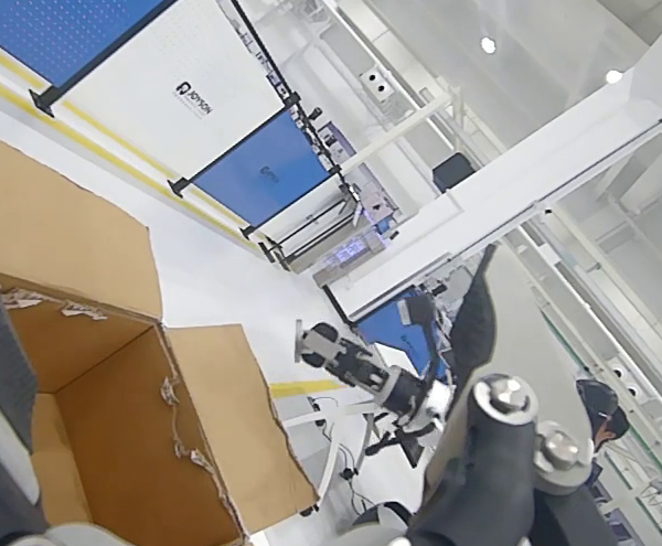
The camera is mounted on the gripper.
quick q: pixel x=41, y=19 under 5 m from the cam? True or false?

True

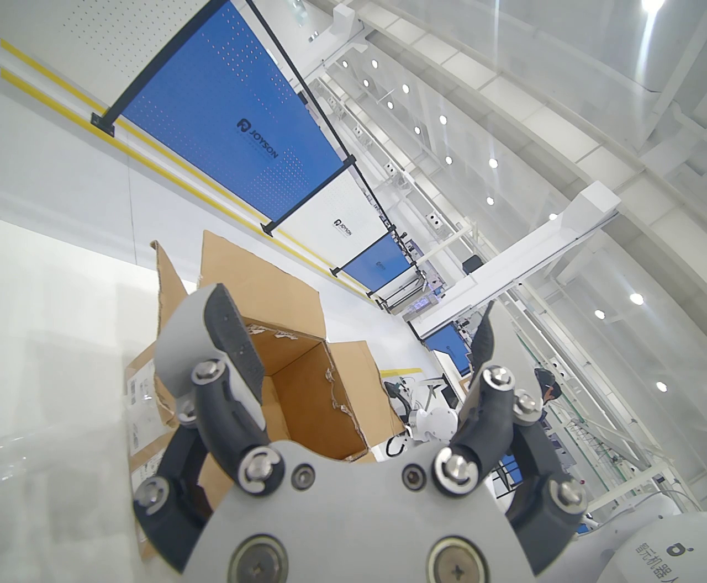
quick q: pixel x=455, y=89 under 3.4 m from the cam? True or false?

False

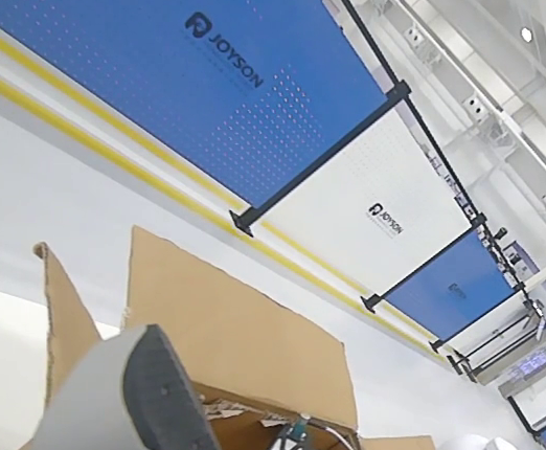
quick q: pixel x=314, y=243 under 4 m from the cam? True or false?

True

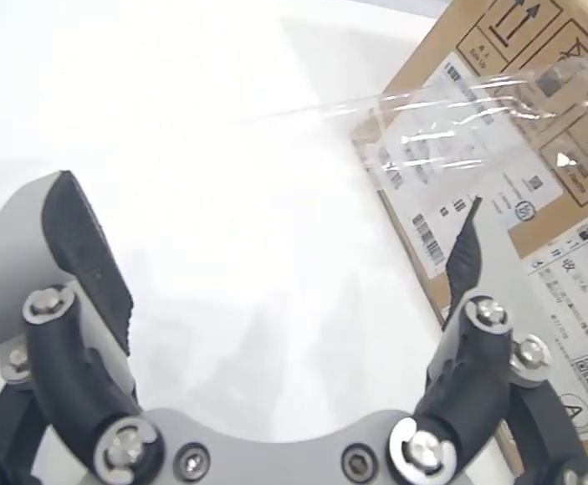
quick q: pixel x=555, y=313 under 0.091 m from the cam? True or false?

False

